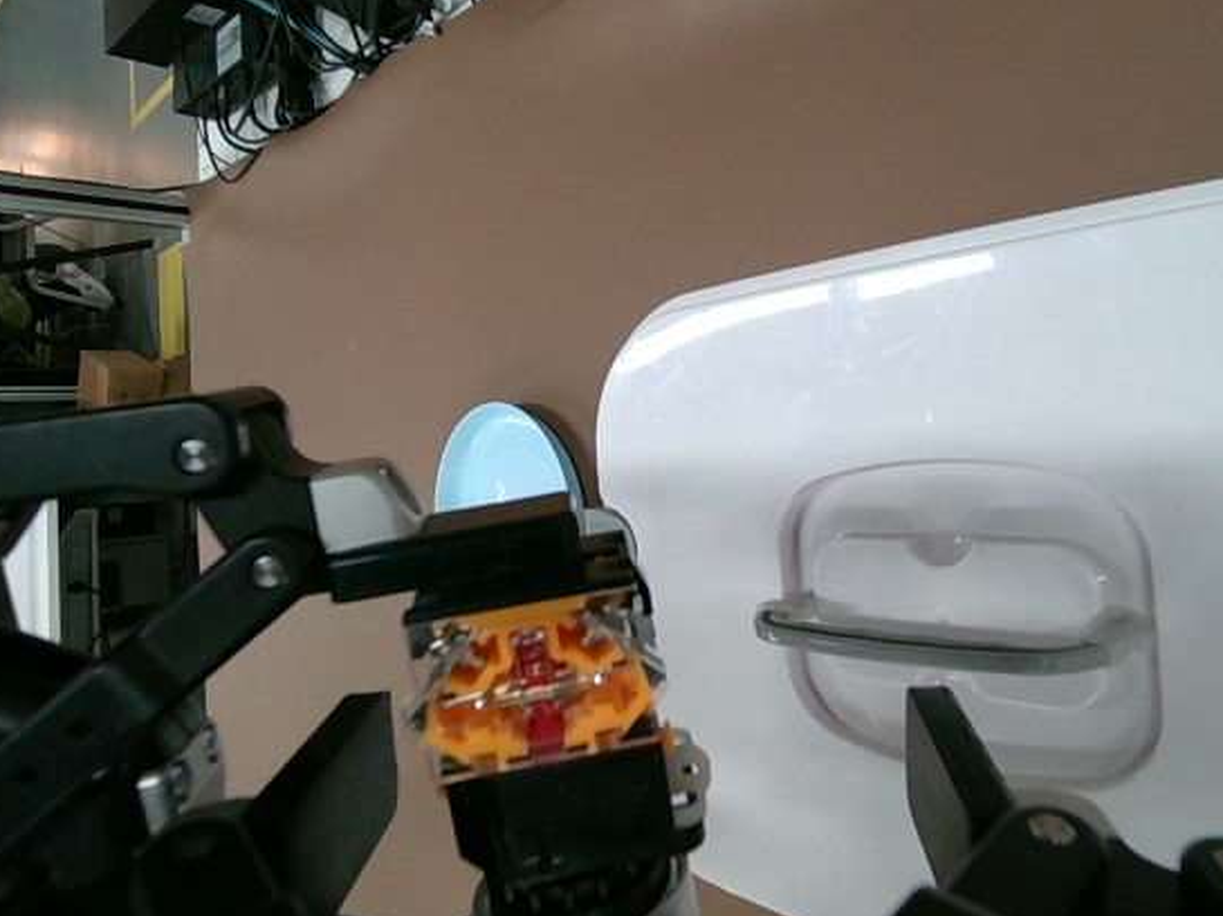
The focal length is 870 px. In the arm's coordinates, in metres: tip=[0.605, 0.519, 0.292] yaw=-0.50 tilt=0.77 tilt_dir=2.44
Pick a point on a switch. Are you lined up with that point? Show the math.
Switch: at (532, 681)
Going straight down, the gripper lands at: (650, 706)
Error right in the image ≈ -0.007 m
Error up in the image ≈ 0.007 m
Image right, in the arm's axes = (cos(yaw), sin(yaw)) = (cos(-0.50), sin(-0.50)) = (0.878, -0.479)
Image up, in the arm's axes = (-sin(yaw), cos(yaw)) = (0.479, 0.878)
Move = error right × image right + error up × image up = -0.007 × (0.878, -0.479) + 0.007 × (0.479, 0.878) = (-0.003, 0.009) m
Target = tip + move = (0.605, 0.519) + (-0.003, 0.009) = (0.602, 0.528) m
Distance to move = √((-0.003)² + 0.009²) = 0.009 m
Lined up (within 0.02 m)? 0.009 < 0.02, so yes
